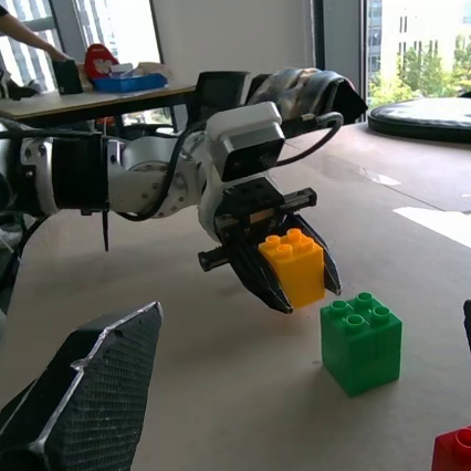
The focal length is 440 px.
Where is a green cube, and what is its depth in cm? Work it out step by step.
Pixel: (360, 328)
Opposite edges: (360, 294), (364, 390)
Size in the image = √((364 − 360)² + (390 − 294)²) = 96 px
Real size ≈ 5.0 cm
Distance from the camera = focal length × real size / size in the image = 440 × 5.0 / 96 = 22.9 cm
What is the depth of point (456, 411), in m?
0.211
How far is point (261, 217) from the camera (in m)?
0.314
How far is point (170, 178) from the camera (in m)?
0.361
